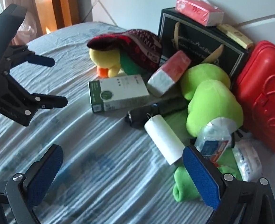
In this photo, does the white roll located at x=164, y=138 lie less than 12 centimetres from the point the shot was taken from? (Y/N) N
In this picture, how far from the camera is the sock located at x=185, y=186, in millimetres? Approx. 245 millimetres
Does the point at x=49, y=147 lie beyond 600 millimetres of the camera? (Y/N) N
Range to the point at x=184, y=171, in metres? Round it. Approx. 0.26 metres
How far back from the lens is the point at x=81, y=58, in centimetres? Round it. Approx. 47 centimetres
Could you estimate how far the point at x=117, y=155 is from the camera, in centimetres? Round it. Approx. 29 centimetres
